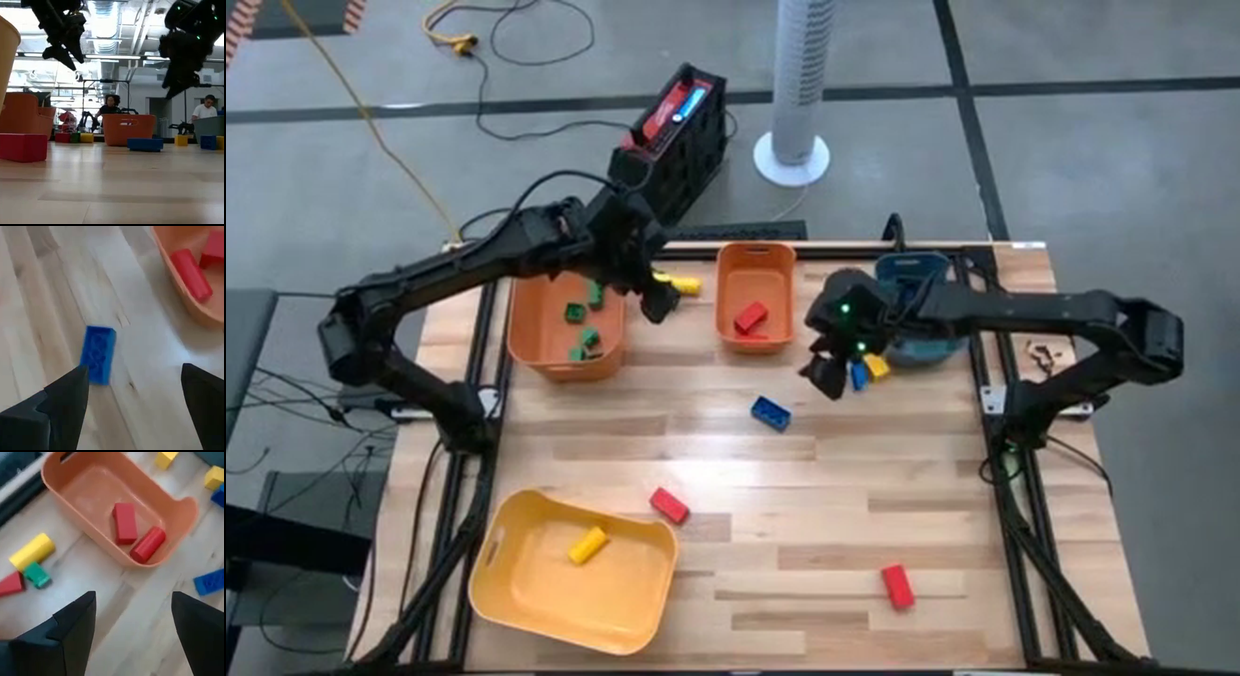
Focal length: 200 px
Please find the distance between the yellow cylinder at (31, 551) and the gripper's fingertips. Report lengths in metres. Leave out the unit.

0.217

